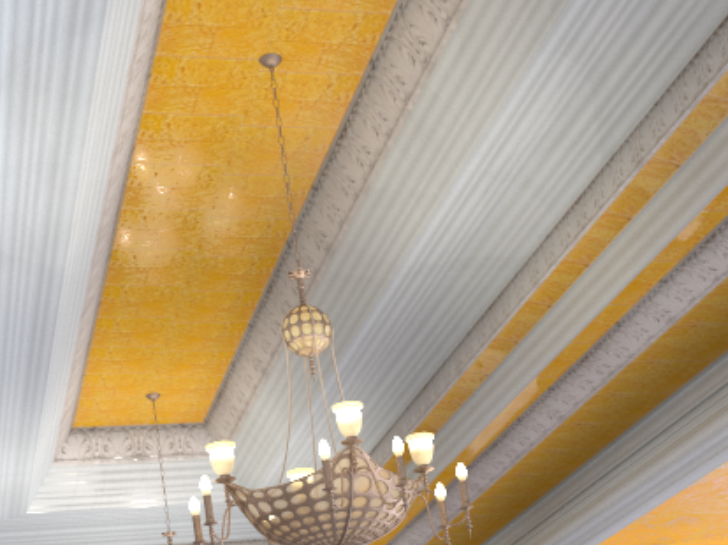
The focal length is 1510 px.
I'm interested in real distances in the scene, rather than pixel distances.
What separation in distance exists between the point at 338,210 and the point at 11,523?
169 inches

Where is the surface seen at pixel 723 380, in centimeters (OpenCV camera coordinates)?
(172, 51, 722)

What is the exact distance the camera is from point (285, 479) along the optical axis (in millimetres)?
10430

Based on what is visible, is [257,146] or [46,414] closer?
[257,146]

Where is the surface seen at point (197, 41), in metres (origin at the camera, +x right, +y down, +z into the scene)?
(-0.65, -0.87, 6.40)

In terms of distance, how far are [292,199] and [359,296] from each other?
0.58 m

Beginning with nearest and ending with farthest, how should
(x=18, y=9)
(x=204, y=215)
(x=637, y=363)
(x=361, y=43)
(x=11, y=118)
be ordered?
(x=18, y=9)
(x=11, y=118)
(x=361, y=43)
(x=637, y=363)
(x=204, y=215)

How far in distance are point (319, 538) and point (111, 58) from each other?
6.06 ft

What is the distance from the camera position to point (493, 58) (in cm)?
602

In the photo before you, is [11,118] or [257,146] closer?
[11,118]

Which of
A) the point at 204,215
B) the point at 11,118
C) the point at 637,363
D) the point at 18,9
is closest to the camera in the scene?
the point at 18,9

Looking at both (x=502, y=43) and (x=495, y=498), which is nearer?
(x=502, y=43)

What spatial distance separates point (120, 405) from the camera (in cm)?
1011

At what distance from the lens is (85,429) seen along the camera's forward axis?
34.2 ft

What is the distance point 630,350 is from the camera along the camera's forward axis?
6975mm

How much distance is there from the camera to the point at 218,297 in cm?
872

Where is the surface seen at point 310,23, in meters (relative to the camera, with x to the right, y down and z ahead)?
(-0.20, -0.94, 6.38)

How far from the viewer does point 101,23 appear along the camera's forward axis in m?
5.32

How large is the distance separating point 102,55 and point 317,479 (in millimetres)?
1617

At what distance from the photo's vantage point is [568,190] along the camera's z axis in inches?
257

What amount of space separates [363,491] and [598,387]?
214 centimetres

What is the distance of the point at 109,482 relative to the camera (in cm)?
1053

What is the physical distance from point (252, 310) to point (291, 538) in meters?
3.33
